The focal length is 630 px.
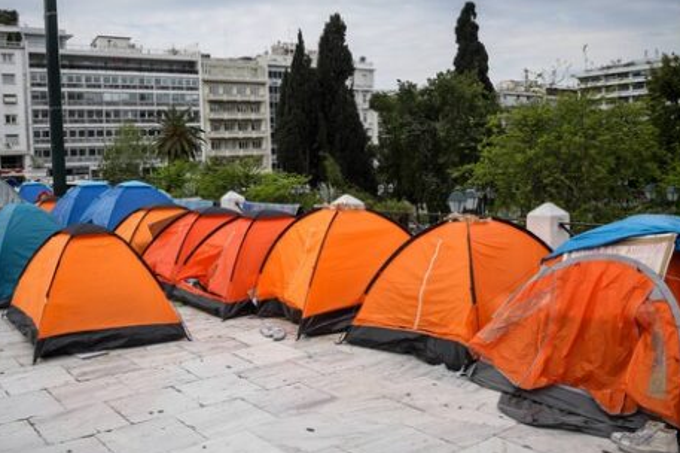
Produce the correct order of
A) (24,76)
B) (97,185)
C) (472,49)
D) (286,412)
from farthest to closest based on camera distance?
(24,76) > (472,49) > (97,185) > (286,412)

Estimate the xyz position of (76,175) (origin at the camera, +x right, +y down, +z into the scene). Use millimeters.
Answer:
(-28076, -5463, 65110)

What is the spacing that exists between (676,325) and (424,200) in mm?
27572

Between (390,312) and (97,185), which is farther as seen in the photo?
(97,185)

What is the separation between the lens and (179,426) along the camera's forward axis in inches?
199

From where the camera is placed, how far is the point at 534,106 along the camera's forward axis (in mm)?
13761

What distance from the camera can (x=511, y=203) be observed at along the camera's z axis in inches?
568

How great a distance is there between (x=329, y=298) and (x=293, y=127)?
31124 mm

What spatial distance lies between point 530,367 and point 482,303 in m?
1.05

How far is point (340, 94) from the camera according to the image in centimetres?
3757

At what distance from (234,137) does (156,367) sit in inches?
2772

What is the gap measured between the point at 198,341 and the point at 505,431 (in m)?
3.84

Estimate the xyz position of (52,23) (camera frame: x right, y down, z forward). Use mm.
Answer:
(-5629, -3983, 11848)

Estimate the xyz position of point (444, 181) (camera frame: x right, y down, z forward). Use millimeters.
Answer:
(5093, -2250, 31364)

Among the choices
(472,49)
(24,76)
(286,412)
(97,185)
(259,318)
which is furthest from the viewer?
(24,76)

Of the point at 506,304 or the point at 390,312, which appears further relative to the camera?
the point at 390,312

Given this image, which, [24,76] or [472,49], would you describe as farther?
[24,76]

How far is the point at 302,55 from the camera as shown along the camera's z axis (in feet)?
129

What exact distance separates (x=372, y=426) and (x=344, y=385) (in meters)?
0.96

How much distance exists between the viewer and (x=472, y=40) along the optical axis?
3458cm

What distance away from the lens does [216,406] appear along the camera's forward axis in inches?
216

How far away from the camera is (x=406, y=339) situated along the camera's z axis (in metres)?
6.79

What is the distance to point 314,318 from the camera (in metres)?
7.60
